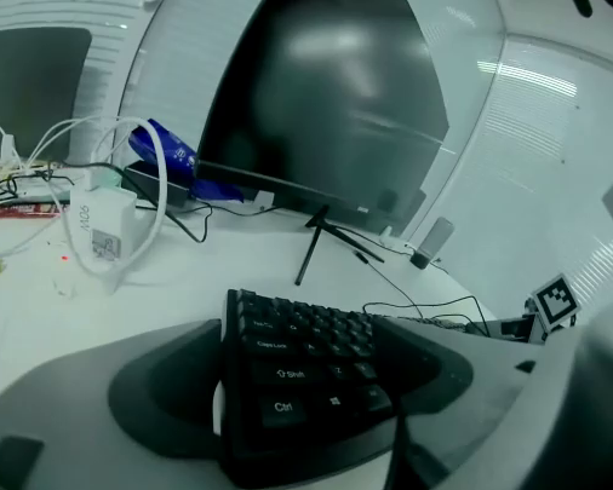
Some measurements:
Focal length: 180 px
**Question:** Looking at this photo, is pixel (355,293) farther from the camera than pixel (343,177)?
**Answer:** yes

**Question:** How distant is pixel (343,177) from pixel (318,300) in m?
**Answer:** roughly 0.18 m

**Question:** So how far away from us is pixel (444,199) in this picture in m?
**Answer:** Close to 0.85 m.

